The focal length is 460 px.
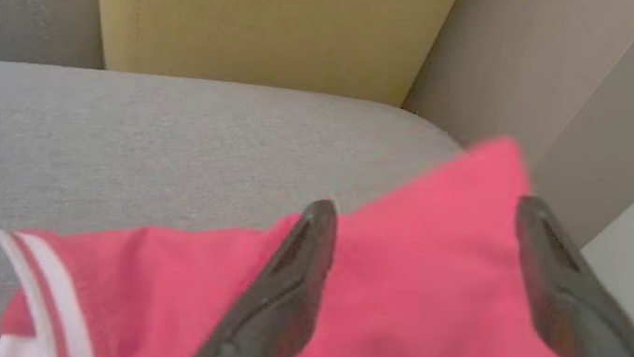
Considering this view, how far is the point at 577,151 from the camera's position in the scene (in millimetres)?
367

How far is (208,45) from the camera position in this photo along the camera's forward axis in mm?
411

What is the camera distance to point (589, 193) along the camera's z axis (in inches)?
16.74

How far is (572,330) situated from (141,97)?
30.7cm

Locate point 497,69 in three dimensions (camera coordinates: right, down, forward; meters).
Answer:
(0.175, -0.108, 0.425)

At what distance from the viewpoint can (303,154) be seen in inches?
12.94

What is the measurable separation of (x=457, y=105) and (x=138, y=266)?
37.6 cm

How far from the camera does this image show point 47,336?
0.16 metres

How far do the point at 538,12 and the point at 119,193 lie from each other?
0.35 metres

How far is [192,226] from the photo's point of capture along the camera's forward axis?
25.2 cm

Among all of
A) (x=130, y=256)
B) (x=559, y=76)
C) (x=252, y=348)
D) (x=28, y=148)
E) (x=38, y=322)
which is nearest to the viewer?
(x=252, y=348)

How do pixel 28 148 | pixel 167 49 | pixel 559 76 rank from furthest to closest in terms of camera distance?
pixel 167 49, pixel 559 76, pixel 28 148

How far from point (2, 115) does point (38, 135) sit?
24mm

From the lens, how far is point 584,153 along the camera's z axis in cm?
37.2

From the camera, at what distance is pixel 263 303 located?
8.3 centimetres

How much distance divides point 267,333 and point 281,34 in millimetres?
364

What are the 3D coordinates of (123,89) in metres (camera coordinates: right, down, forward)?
(-0.122, -0.058, 0.327)

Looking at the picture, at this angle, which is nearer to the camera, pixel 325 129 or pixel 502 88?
pixel 325 129

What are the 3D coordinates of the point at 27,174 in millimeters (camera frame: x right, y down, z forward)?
(-136, -2, 251)

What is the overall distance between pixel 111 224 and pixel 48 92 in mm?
112

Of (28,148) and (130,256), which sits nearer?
(130,256)

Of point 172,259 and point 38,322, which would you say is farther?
point 172,259

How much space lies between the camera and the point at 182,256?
0.21 meters
